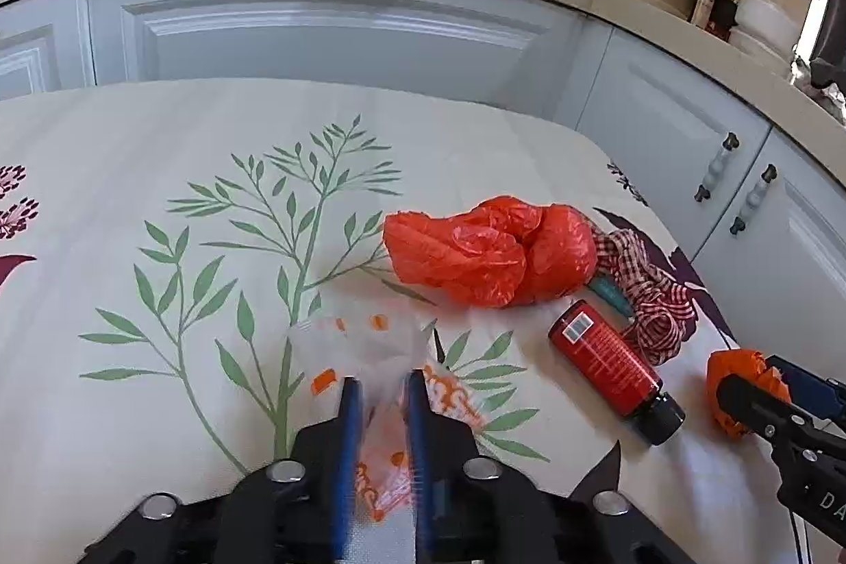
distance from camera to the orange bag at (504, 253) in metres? 0.166
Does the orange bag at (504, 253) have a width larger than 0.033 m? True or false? true
